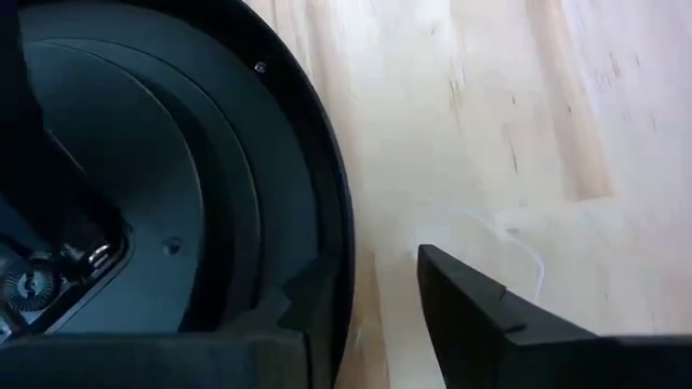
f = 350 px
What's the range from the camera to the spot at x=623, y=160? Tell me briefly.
Roughly 132mm from the viewpoint.
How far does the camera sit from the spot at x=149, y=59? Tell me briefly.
Somewhere near 136mm.
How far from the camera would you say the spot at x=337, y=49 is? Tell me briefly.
Somewhere near 146mm.
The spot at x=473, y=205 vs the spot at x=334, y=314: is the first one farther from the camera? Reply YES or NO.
YES
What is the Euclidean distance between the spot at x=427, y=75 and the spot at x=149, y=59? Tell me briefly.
Roughly 110mm.
